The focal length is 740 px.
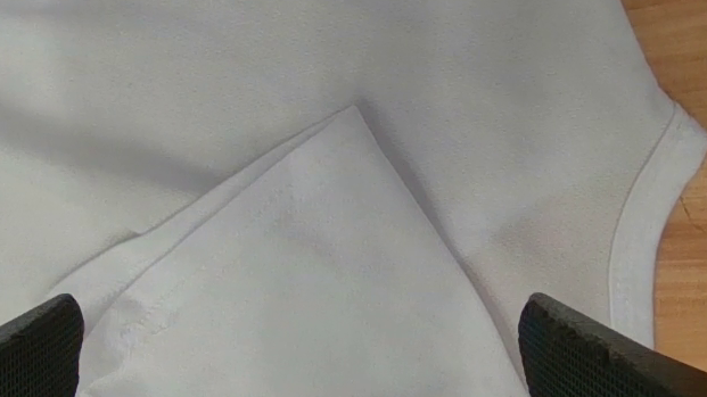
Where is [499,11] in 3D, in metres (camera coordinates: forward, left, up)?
(0.225, -0.044, 0.056)

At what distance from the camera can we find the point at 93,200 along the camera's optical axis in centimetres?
25.9

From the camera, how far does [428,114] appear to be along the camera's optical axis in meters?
0.237

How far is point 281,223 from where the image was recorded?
0.832 feet

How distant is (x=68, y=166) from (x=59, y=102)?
0.023m

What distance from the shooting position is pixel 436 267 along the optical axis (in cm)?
25.2

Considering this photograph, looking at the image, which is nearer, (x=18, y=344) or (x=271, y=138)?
(x=18, y=344)

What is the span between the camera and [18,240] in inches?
10.50

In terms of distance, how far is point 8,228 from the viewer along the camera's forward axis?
0.266 meters

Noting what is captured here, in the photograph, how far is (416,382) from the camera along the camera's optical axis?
0.874 ft

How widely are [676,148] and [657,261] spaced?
37 millimetres

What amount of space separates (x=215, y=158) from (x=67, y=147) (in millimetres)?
54

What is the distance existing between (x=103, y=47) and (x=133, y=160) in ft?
0.130

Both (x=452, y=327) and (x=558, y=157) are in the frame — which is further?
(x=452, y=327)

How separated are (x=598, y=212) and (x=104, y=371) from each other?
191 mm

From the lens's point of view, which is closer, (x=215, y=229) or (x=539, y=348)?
(x=539, y=348)

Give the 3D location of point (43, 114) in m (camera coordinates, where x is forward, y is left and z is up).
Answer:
(0.251, 0.108, 0.029)

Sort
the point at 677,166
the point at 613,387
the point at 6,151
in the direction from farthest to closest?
the point at 6,151, the point at 677,166, the point at 613,387

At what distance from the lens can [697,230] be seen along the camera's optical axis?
239 millimetres

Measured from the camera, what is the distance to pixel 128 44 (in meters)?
0.240

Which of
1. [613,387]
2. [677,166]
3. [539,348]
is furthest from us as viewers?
[677,166]

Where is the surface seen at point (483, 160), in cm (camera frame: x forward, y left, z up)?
(23.9, -4.1, 1.2)

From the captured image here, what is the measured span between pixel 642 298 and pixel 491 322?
0.050m
